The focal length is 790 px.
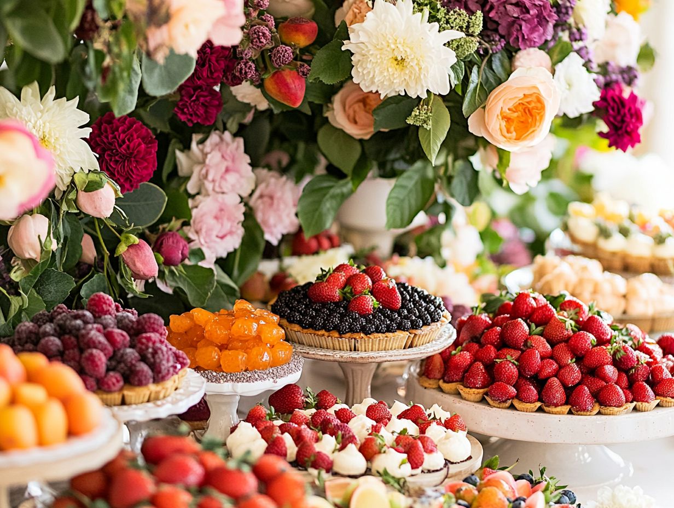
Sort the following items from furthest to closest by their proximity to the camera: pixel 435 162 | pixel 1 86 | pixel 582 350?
pixel 435 162, pixel 582 350, pixel 1 86

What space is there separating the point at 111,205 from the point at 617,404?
2.70 feet

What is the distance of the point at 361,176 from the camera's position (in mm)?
1540

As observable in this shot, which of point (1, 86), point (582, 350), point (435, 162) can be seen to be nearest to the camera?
point (1, 86)

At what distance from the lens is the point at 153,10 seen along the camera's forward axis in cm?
85

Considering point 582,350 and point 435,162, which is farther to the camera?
point 435,162

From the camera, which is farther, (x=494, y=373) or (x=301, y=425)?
(x=494, y=373)

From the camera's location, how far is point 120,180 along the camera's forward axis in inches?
46.6

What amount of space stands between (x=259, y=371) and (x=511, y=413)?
42 cm

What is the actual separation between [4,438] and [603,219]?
6.26 feet

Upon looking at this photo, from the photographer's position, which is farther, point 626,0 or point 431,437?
point 626,0

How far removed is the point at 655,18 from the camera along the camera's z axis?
120 inches

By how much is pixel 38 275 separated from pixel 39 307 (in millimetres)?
44

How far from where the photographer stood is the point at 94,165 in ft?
3.56

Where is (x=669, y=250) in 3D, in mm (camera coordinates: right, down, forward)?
(864, -9, 2047)

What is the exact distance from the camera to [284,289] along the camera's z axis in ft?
5.49

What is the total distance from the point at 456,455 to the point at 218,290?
555 millimetres

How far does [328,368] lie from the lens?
5.47ft

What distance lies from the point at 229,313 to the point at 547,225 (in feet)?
5.32

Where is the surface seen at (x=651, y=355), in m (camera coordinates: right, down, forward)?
(0.54, 0.17, 1.36)

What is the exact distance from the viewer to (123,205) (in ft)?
4.08

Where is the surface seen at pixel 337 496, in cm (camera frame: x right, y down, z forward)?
(0, 29, 93)

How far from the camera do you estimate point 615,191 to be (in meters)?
2.54
